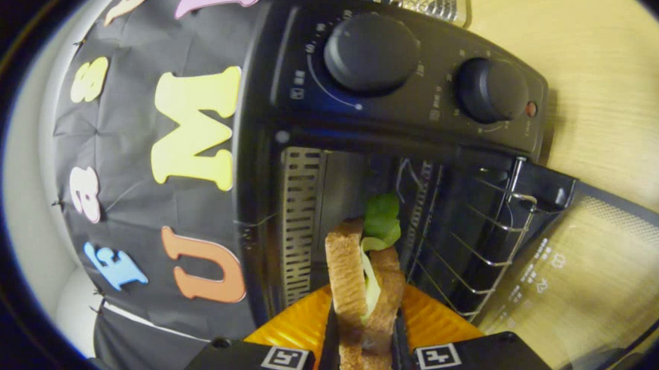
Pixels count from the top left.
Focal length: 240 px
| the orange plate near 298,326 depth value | 91 millimeters |
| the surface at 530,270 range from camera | 119 millimeters |
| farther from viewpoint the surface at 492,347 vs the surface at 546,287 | The surface at 546,287 |
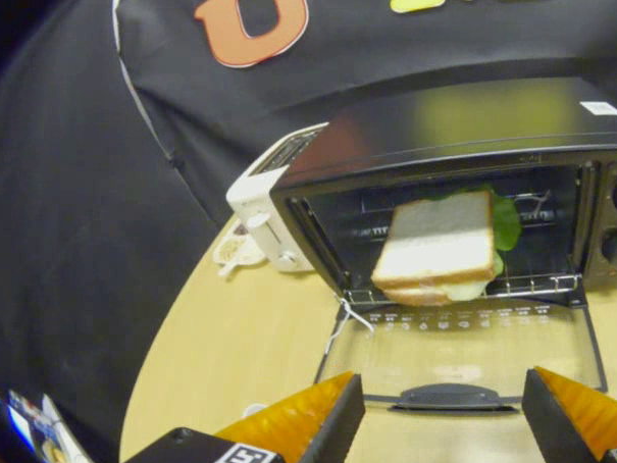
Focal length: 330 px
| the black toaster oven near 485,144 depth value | 198 millimeters |
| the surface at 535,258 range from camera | 268 millimeters |
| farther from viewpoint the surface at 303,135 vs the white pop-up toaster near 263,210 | The surface at 303,135 |
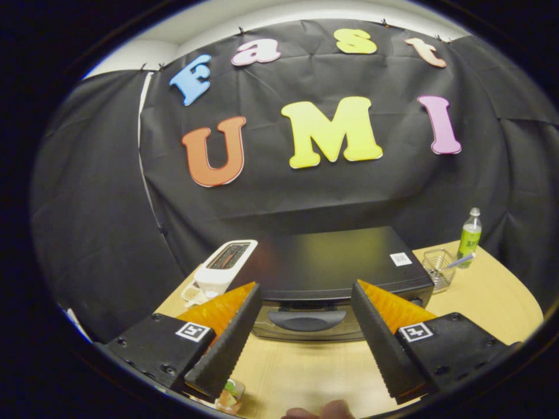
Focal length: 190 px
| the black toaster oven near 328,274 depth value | 264 millimeters |
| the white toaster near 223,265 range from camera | 397 millimeters |
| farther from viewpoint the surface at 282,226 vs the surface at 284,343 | The surface at 282,226 |
